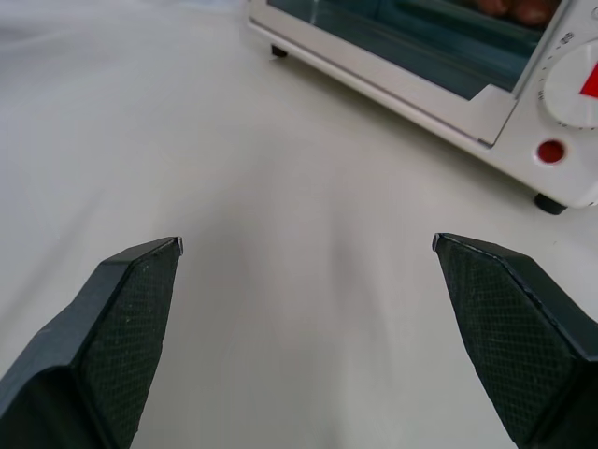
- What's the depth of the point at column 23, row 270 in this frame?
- Approximately 16.0 centimetres.
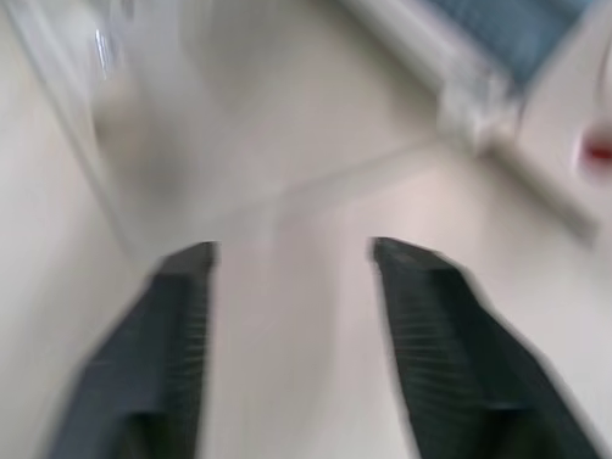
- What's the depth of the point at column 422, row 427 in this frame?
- Approximately 7.4 centimetres.
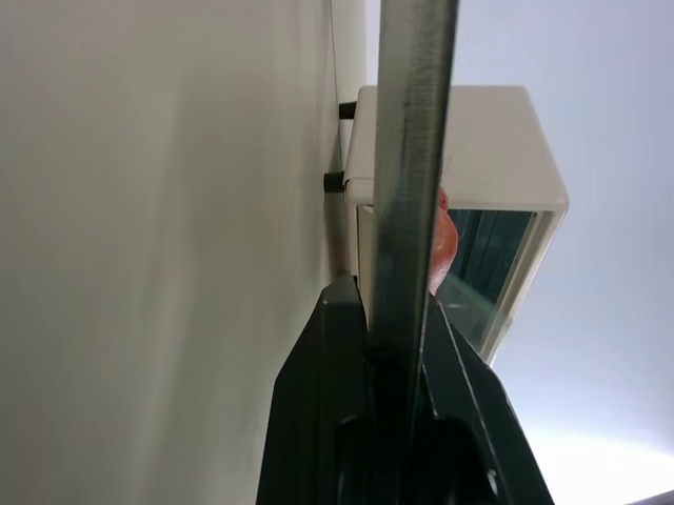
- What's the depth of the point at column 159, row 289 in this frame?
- Approximately 7.2 centimetres.
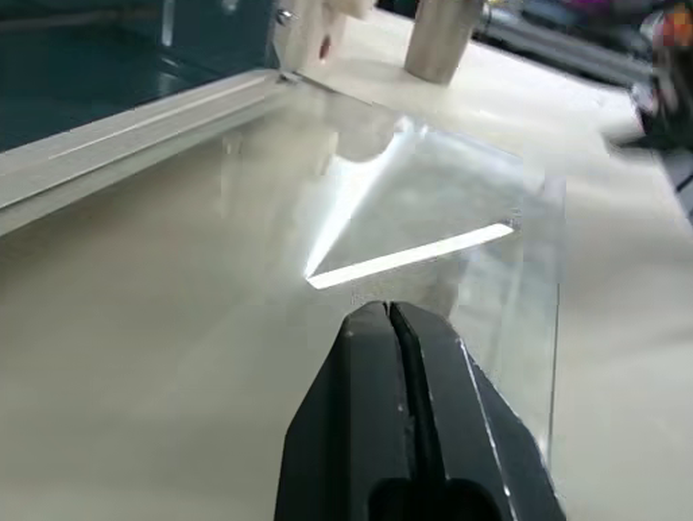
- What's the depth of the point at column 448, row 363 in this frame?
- Approximately 7.0 centimetres.
